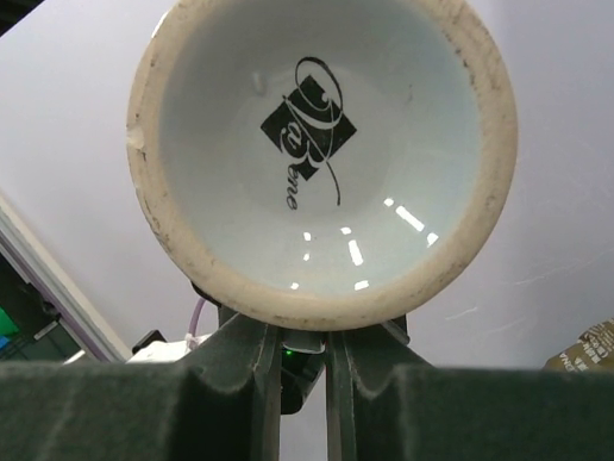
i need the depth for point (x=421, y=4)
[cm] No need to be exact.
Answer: 7 centimetres
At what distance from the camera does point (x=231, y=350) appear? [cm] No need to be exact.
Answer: 8 centimetres
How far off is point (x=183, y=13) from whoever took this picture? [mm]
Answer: 75 millimetres
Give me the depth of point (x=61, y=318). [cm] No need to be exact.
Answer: 80 centimetres
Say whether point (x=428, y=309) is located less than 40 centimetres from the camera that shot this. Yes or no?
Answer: No
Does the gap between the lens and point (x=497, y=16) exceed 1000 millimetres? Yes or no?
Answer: No
